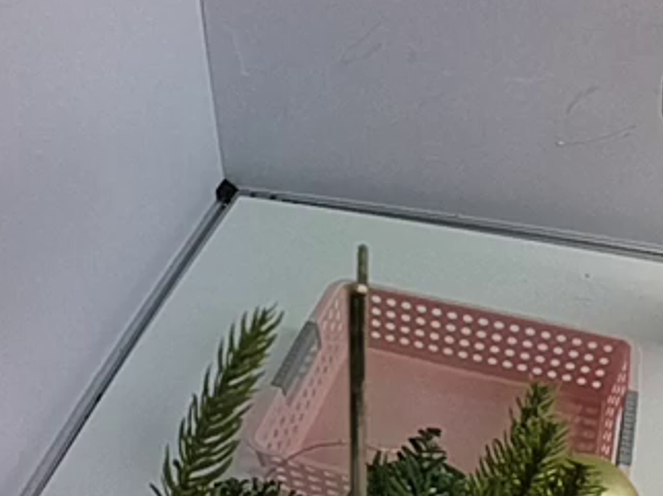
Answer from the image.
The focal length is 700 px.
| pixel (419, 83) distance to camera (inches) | 32.0 |
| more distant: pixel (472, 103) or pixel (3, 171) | pixel (472, 103) |
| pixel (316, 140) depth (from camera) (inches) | 35.6 |
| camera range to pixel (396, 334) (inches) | 26.9 |
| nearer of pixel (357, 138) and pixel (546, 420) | pixel (546, 420) |
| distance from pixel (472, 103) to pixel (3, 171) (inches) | 20.7 |
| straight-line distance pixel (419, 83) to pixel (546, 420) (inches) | 25.7 |
